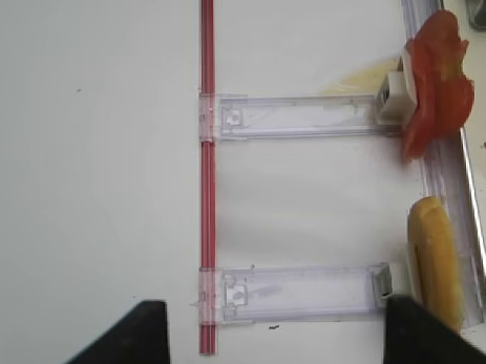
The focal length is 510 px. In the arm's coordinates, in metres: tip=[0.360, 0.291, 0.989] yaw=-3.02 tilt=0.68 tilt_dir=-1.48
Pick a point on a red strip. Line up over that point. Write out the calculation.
Red strip: pixel (208, 173)
Going straight down, the gripper lands at: (265, 363)
Error right in the image ≈ -0.042 m
Error up in the image ≈ 0.135 m
Image right, in the arm's axes = (cos(yaw), sin(yaw)) = (cos(-3.02), sin(-3.02)) = (-0.993, -0.121)
Image up, in the arm's axes = (-sin(yaw), cos(yaw)) = (0.121, -0.993)
Move = error right × image right + error up × image up = -0.042 × (-0.993, -0.121) + 0.135 × (0.121, -0.993) = (0.058, -0.129) m
Target = tip + move = (0.360, 0.291) + (0.058, -0.129) = (0.418, 0.162) m
Distance to move = √(0.058² + (-0.129)²) = 0.141 m
Already lined up (within 0.02 m)? 0.141 ≥ 0.02, so no
